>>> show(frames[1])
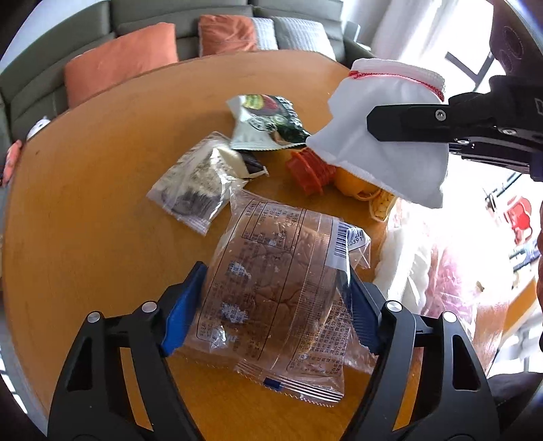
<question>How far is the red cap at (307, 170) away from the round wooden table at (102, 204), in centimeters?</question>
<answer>19.0 cm.</answer>
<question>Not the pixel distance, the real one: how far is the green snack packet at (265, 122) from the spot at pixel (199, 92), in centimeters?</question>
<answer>14.7 cm.</answer>
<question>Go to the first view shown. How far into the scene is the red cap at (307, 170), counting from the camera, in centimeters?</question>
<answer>17.3 cm.</answer>
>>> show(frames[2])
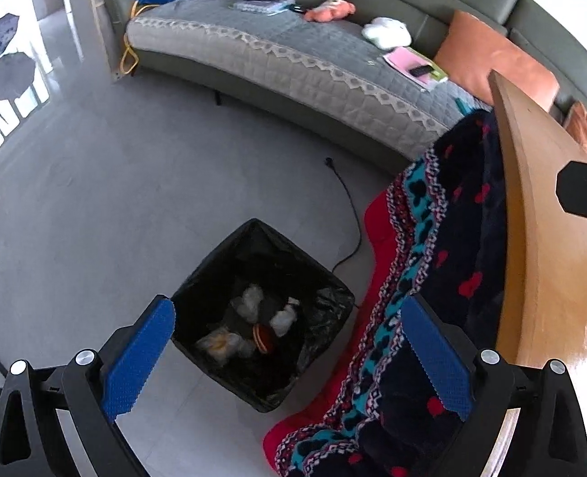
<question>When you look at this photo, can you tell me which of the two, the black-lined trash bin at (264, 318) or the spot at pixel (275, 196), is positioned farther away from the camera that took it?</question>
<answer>The spot at pixel (275, 196).</answer>
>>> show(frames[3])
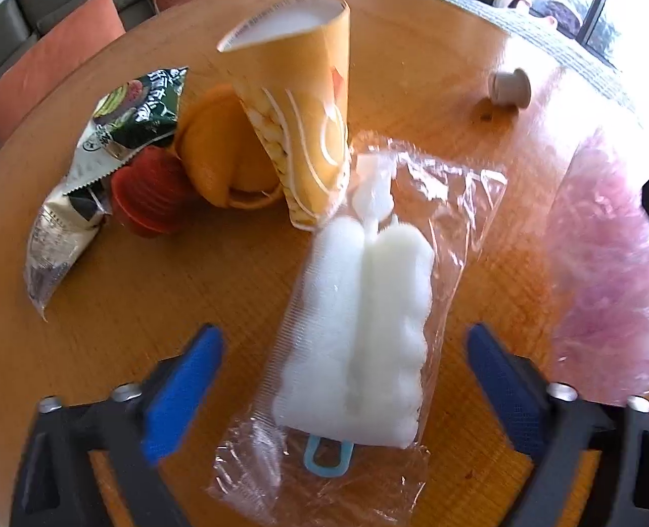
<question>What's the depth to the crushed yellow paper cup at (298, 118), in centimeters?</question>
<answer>10.0 cm.</answer>
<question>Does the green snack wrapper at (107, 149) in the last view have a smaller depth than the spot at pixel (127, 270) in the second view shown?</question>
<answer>Yes.</answer>
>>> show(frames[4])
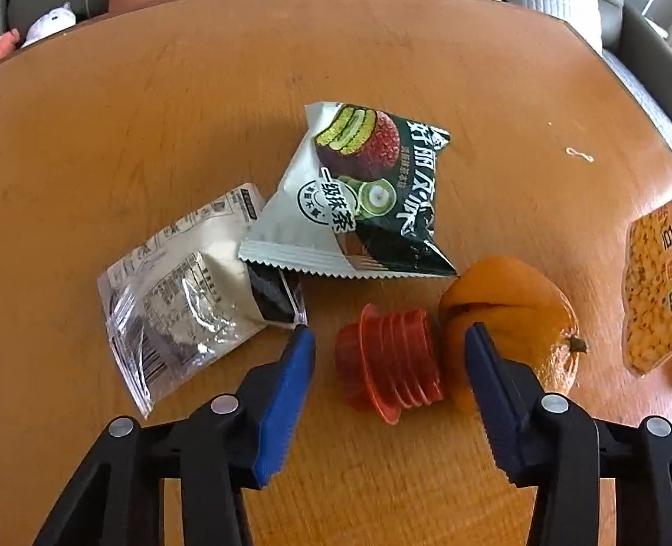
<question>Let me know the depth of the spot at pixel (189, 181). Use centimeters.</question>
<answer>18.1 cm.</answer>
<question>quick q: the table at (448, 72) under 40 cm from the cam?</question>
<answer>Yes.</answer>
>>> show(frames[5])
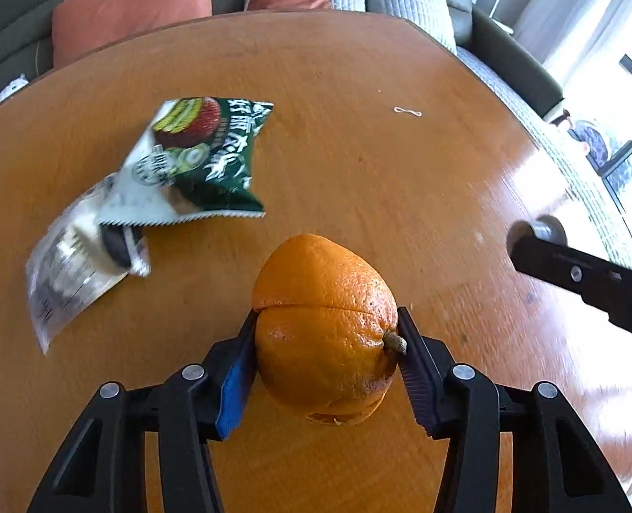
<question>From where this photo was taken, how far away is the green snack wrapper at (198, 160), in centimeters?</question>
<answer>13.5 cm.</answer>
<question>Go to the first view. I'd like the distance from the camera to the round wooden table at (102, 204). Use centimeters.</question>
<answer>14.5 cm.</answer>
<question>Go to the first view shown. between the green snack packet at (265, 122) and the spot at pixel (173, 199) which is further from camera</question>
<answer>The green snack packet at (265, 122).</answer>
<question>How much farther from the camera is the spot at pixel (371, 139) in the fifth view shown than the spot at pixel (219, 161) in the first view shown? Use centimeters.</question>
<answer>5.2 cm.</answer>
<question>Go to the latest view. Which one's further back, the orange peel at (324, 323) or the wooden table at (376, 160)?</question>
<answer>The wooden table.</answer>
